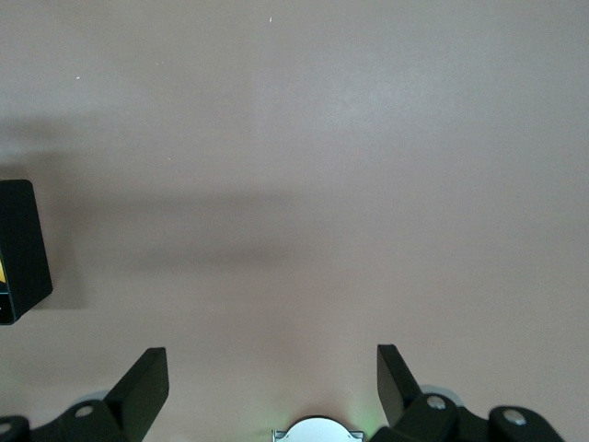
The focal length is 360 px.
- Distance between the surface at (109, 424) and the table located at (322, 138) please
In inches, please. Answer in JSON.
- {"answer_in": 21.6}
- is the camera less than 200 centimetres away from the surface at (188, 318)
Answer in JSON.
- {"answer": true}
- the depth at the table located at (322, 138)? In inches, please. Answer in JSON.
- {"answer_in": 23.7}
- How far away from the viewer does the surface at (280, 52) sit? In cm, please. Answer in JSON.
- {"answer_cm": 57.4}
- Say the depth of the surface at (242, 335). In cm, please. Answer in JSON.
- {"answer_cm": 69.8}
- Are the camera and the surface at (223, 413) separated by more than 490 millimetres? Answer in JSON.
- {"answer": true}
